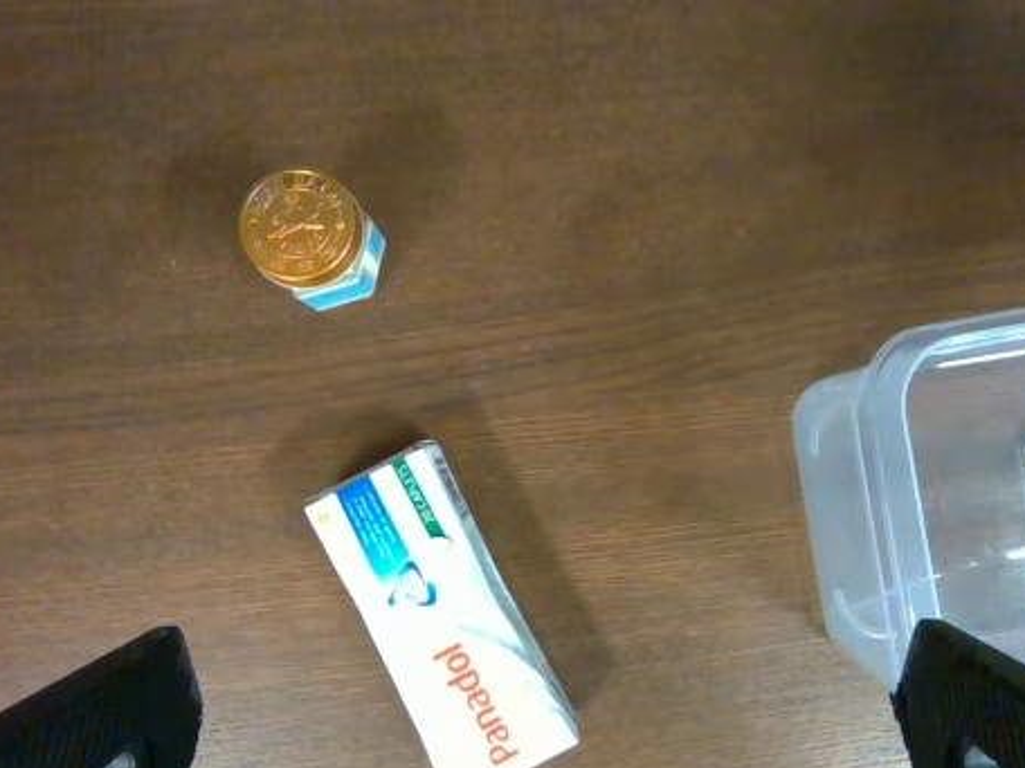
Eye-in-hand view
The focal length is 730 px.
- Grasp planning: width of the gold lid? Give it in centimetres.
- 4.0 cm
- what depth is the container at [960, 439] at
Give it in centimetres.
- 29.6 cm
